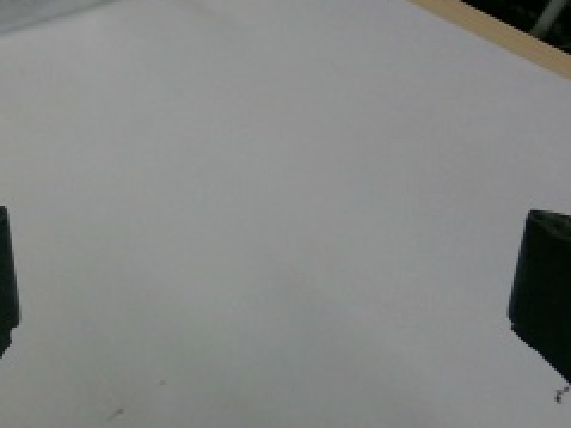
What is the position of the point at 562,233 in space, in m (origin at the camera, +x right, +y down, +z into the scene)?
(0.044, 0.003, 0.089)

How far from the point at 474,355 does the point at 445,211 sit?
79mm

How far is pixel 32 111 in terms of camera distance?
0.261m

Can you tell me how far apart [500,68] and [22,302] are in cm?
35.0

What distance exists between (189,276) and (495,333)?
0.133m

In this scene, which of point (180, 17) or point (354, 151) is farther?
point (180, 17)

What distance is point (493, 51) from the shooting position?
1.320 feet

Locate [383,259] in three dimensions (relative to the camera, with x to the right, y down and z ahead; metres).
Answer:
(0.044, 0.021, 0.249)

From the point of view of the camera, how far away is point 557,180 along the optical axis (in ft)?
1.034

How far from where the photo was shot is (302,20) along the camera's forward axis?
1.246ft

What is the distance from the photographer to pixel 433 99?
0.345 meters

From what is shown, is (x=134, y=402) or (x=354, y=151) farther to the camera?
(x=354, y=151)

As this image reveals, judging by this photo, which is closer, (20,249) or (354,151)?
(20,249)

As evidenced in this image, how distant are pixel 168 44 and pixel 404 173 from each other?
0.551 ft

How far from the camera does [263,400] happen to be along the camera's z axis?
19.2cm

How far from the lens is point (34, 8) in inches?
12.57

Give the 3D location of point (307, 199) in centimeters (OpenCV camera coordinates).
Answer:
(1.0, -0.7, 26.3)

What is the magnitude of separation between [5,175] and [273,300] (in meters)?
0.137

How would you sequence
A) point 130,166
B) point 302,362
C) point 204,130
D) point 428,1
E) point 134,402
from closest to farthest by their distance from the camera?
point 134,402, point 302,362, point 130,166, point 204,130, point 428,1

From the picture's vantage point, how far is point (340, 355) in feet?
0.694

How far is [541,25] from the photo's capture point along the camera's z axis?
1.543 m

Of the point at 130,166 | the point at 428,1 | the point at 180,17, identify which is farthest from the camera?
the point at 428,1

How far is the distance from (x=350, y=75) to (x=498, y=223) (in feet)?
0.431
